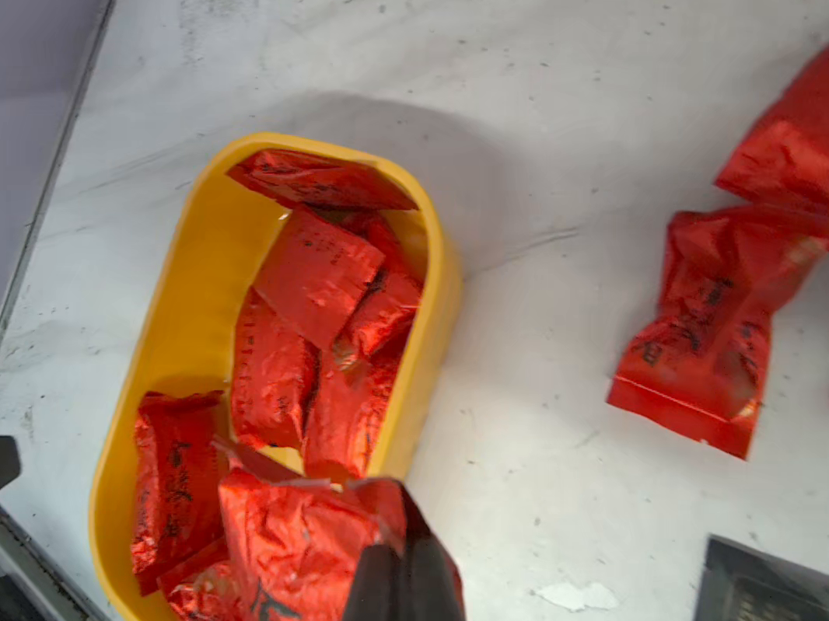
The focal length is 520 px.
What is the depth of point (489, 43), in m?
0.301
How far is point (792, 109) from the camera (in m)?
0.205
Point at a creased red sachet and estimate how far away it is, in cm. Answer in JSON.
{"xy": [739, 256], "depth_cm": 20.0}
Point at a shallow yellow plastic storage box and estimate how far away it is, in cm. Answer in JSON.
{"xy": [230, 220], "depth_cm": 31.5}
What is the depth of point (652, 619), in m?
0.220
